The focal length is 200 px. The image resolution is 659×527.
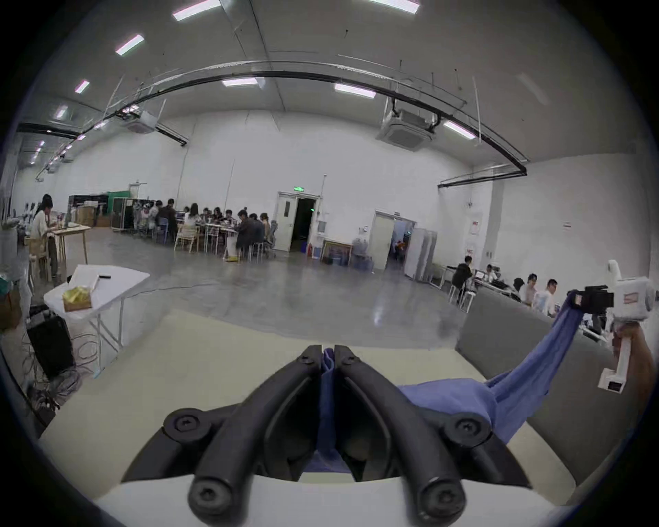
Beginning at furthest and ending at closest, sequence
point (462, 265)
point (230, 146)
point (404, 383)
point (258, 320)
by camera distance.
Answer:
1. point (230, 146)
2. point (462, 265)
3. point (258, 320)
4. point (404, 383)

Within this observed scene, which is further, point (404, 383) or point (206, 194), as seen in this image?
point (206, 194)

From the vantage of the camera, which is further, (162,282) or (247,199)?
(247,199)

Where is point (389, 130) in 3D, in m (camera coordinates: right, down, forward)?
(1.174, -2.607, 3.112)

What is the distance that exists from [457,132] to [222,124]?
8.647 meters

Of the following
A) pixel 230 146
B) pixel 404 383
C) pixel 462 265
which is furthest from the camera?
pixel 230 146

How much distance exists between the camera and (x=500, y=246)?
574.8 centimetres

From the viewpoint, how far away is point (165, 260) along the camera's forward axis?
312.9 centimetres

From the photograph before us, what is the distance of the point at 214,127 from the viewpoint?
5580 mm

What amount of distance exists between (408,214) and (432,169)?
2.288 meters

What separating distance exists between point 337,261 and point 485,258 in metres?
5.825

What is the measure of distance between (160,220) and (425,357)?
19.833ft

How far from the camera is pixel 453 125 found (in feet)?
14.097

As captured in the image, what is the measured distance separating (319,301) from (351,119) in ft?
21.863

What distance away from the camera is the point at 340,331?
228.1 centimetres

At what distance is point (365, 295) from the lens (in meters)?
3.927

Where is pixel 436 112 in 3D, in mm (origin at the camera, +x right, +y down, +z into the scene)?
(1895, -2707, 2423)

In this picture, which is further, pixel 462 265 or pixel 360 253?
pixel 360 253

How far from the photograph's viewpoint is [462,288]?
427.3cm

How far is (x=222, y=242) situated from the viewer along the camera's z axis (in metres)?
4.737

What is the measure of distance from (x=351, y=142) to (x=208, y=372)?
24.877 ft

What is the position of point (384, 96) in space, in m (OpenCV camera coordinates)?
(1.640, -4.983, 4.202)

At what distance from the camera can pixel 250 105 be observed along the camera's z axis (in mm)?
5270
